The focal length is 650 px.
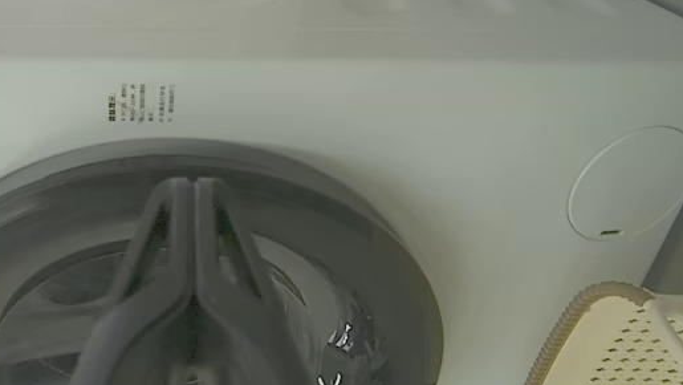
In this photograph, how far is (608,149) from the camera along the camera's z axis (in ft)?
1.879

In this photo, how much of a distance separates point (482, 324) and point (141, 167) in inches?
14.21

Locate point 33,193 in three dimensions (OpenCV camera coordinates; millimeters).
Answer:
(-210, 2, 416)

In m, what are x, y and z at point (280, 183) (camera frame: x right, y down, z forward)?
(-0.043, -0.006, 0.464)

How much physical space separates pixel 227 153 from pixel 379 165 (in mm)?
125

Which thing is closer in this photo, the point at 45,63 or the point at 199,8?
the point at 45,63

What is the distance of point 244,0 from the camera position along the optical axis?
55.7cm

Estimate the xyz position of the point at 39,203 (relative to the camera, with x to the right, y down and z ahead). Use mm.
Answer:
(-205, 10, 414)

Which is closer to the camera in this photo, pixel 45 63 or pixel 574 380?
pixel 45 63

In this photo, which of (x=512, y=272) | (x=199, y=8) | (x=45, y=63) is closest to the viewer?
(x=45, y=63)

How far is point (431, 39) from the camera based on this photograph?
20.84 inches

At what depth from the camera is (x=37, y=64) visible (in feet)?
1.310

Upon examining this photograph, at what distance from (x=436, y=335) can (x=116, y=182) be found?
1.007ft

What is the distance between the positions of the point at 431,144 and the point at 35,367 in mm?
401

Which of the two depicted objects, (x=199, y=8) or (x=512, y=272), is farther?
(x=512, y=272)

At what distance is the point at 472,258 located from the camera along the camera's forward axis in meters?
0.599

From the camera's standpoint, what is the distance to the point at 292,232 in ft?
1.614

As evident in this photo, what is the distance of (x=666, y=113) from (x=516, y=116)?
0.125m

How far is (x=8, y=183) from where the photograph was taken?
427 millimetres

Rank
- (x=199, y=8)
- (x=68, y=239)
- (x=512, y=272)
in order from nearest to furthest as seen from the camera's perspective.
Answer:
(x=68, y=239) < (x=199, y=8) < (x=512, y=272)

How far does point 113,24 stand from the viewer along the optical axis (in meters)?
0.462

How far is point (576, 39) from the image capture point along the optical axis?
22.54 inches

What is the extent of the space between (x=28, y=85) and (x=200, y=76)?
0.120 metres
